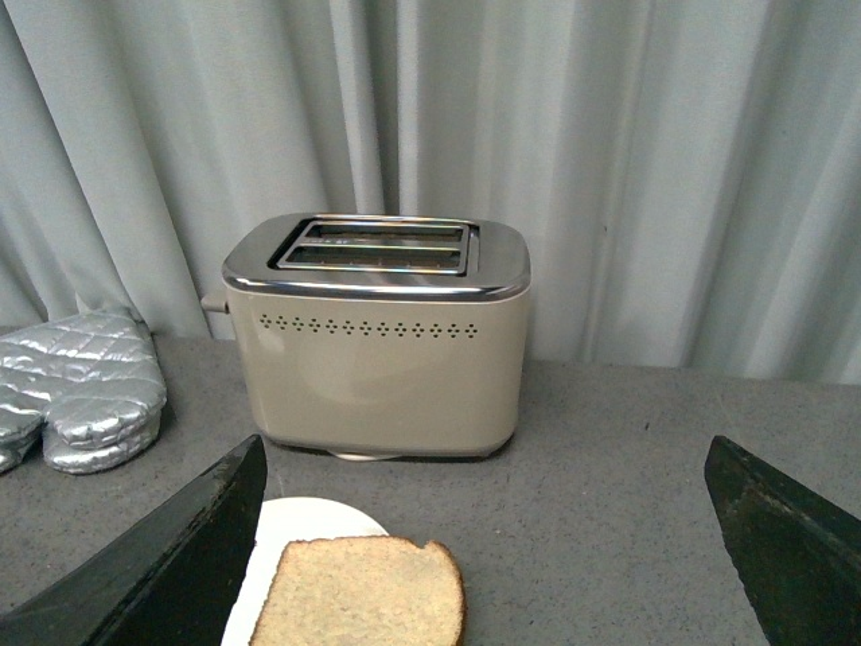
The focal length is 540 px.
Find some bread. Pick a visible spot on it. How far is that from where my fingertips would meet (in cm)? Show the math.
Where the fingertips would meet: at (473, 450), depth ≈ 10.0 cm
Bread: at (378, 591), depth ≈ 34.7 cm
Ahead = object depth - fingertip depth = 34.7 - 10.0 = 24.7 cm
Right of the fingertips ≈ -4.2 cm
Down from the fingertips ≈ 14.8 cm
Total distance = √(ahead² + right² + down²) = √(24.7² + (-4.2)² + 14.8²) = 29.1 cm
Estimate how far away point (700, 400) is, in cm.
56.1
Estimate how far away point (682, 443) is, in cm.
50.3
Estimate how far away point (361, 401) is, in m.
0.44
